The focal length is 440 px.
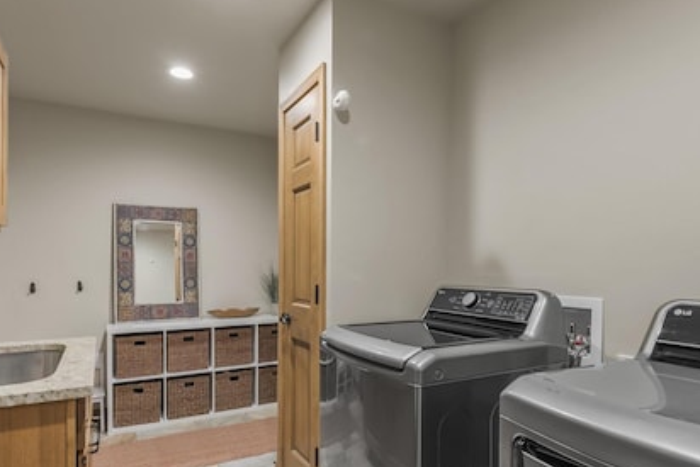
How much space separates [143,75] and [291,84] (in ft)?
3.95

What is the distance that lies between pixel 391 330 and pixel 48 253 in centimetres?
308

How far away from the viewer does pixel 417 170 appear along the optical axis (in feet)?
7.14

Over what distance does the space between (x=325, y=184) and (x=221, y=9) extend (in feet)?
3.43

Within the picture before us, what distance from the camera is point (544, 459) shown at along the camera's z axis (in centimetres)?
75

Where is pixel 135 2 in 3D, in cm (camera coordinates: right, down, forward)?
(-103, -110, 221)

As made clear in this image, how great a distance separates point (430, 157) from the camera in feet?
7.29

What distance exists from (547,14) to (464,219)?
91cm

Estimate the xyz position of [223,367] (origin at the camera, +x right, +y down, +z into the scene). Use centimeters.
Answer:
(-105, 113, 354)

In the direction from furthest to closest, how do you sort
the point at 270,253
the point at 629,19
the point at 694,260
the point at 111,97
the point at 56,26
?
the point at 270,253 → the point at 111,97 → the point at 56,26 → the point at 629,19 → the point at 694,260

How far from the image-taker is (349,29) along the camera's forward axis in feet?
6.76

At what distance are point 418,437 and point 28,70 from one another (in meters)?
3.32

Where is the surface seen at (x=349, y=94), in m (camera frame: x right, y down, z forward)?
(0.00, -0.61, 2.02)

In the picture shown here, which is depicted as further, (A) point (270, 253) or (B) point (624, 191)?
(A) point (270, 253)

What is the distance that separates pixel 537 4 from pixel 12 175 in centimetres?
363

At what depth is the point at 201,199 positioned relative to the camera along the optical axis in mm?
3973

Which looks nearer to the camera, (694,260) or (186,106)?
(694,260)

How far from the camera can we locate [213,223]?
4005mm

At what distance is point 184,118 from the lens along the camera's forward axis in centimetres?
384

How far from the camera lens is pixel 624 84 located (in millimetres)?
1549

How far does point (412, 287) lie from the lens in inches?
83.7

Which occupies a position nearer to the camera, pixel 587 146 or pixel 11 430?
pixel 11 430

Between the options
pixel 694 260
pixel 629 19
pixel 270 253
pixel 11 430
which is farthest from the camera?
pixel 270 253
